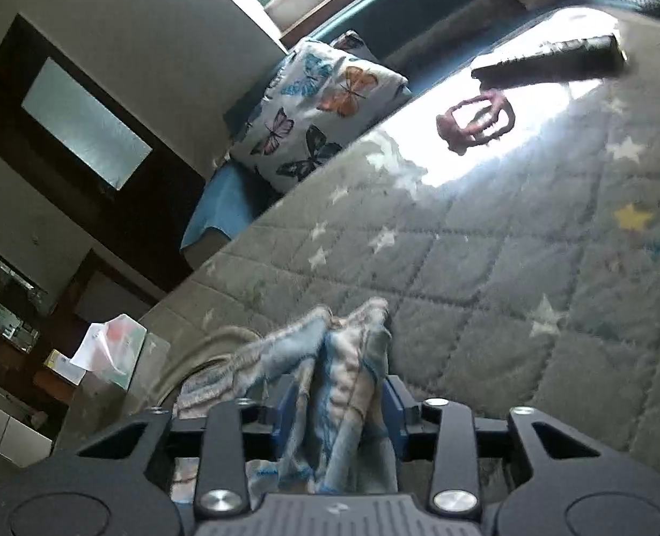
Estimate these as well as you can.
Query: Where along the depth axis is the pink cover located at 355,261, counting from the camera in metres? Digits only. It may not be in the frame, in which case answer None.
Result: None
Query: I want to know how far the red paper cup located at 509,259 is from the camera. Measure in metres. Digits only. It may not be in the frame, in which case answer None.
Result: None
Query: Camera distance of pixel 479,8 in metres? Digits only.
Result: 1.35
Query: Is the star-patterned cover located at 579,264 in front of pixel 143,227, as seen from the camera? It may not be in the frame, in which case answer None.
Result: yes
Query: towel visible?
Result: yes
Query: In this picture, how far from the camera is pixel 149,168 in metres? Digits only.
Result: 2.23
